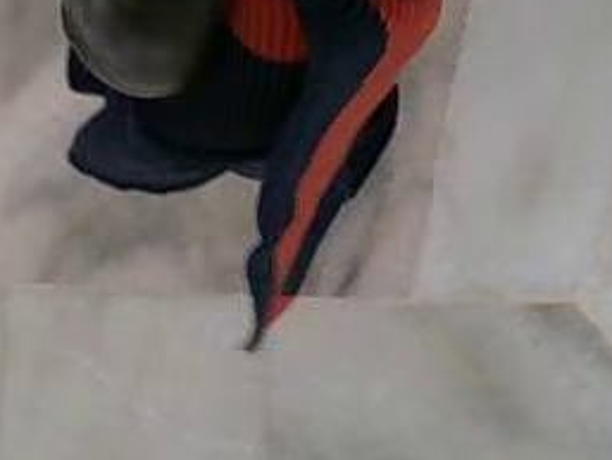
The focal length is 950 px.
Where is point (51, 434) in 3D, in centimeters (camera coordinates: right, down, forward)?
(-16.7, 13.3, 62.2)

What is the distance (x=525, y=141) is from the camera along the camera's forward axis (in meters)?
0.604

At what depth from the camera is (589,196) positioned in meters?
0.613

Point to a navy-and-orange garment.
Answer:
(313, 108)

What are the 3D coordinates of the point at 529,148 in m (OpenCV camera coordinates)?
(0.138, -0.053, 0.605)

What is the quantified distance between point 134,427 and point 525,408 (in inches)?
9.87

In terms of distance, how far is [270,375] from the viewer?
622 millimetres

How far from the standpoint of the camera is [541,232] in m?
0.615

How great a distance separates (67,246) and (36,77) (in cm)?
11.0

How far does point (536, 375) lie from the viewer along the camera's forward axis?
631 mm

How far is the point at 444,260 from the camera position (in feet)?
2.017

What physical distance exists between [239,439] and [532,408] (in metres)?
0.188

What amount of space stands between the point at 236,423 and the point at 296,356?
59 mm

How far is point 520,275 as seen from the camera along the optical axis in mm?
619

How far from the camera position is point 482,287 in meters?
0.619
